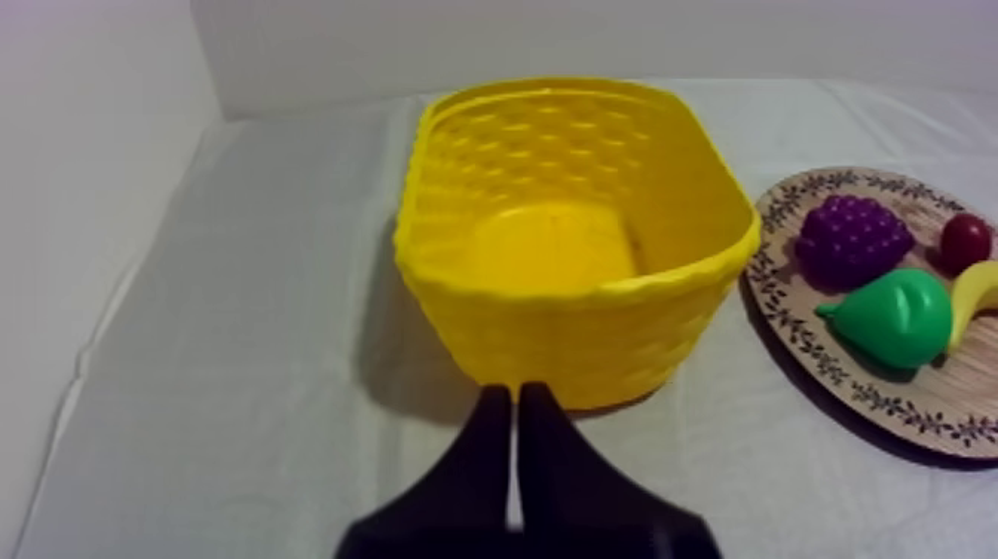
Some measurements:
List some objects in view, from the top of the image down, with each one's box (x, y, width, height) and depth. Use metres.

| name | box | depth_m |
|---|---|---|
| yellow plastic basket | [395, 77, 364, 332] | 0.451 |
| round patterned plate | [746, 168, 252, 291] | 0.292 |
| purple toy grapes | [795, 195, 120, 95] | 0.363 |
| red toy fruit | [939, 214, 53, 60] | 0.364 |
| yellow toy banana | [948, 260, 50, 92] | 0.324 |
| green toy pear | [815, 269, 138, 100] | 0.296 |

